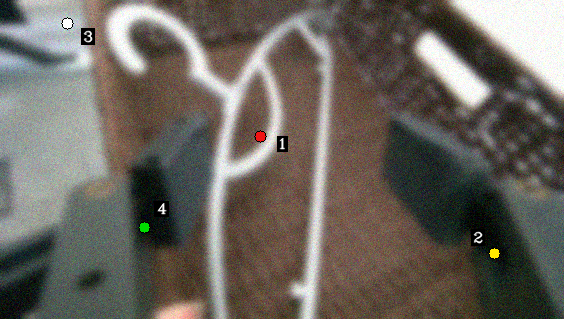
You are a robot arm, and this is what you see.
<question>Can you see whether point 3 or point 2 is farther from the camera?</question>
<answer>point 3</answer>
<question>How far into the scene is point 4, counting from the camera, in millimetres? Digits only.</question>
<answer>78</answer>
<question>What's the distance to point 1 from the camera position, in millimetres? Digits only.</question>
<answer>274</answer>
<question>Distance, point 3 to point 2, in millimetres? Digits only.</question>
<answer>1630</answer>
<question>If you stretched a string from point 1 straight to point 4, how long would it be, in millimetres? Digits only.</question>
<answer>201</answer>
